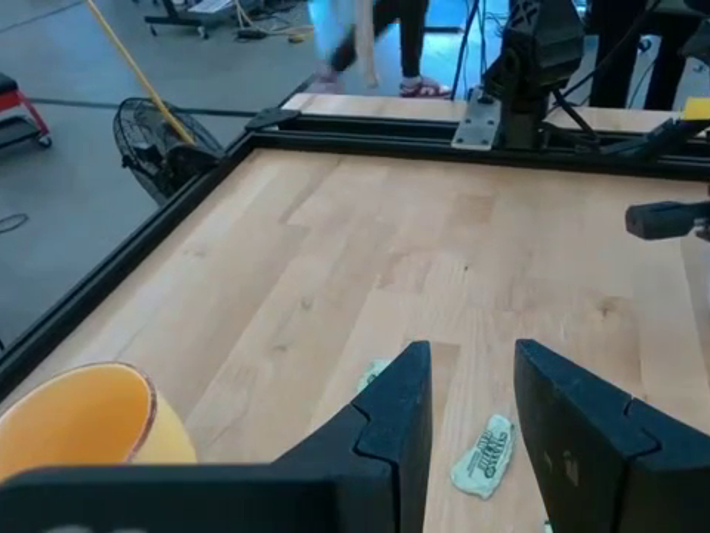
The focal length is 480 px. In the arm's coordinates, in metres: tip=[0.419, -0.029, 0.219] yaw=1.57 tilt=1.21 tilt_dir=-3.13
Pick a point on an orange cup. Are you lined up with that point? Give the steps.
Orange cup: at (92, 419)
Going straight down, the gripper lands: below the picture
Gap right in the picture ≈ -0.205 m
Gap up in the picture ≈ 0.081 m
Picture right, in the arm's axes = (cos(yaw), sin(yaw)) = (cos(1.57), sin(1.57)) = (0.001, 1.000)
Picture up, in the arm's axes = (-sin(yaw), cos(yaw)) = (-1.000, 0.001)
Move = gap right × picture right + gap up × picture up = -0.205 × (0.001, 1.000) + 0.081 × (-1.000, 0.001) = (-0.081, -0.205) m
Target = tip + move = (0.419, -0.029) + (-0.081, -0.205) = (0.338, -0.234) m
Distance to move = √((-0.081)² + (-0.205)²) = 0.220 m
Lined up (within 0.02 m)? 0.220 ≥ 0.02, so no
